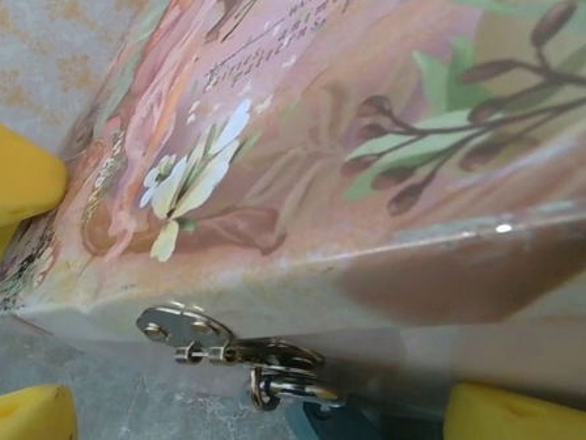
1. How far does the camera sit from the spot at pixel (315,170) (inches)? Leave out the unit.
2.5
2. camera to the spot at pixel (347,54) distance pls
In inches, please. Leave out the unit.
2.9
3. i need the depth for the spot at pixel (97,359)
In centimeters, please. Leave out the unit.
27.8
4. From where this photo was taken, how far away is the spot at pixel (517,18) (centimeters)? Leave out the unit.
5.1
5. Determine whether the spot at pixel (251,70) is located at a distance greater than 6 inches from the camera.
No.
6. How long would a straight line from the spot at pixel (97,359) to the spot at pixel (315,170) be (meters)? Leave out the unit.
0.255
